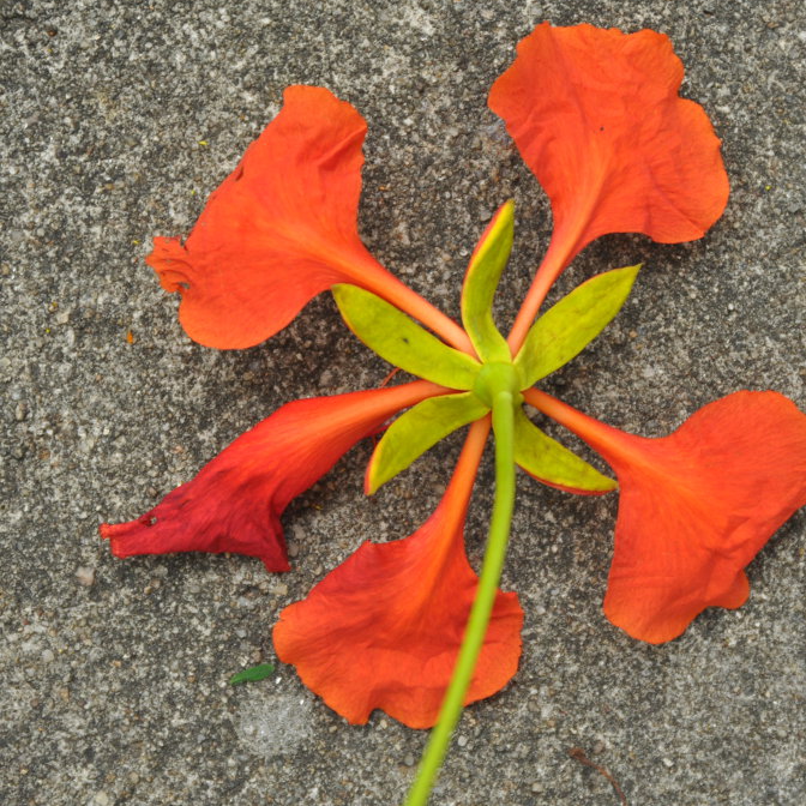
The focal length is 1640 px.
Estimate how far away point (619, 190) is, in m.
0.254
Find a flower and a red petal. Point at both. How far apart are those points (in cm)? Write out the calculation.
Flower: at (461, 377), depth ≈ 24.7 cm
Red petal: at (260, 477), depth ≈ 25.1 cm
Gap across the image ≈ 3.4 cm
Depth gap = 25.1 - 24.7 = 0.4 cm
Straight-line distance = sqrt(gap across the image^2 + depth gap^2) = sqrt(3.4^2 + 0.4^2) = 3.4 cm
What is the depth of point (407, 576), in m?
0.252
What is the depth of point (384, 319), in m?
0.247
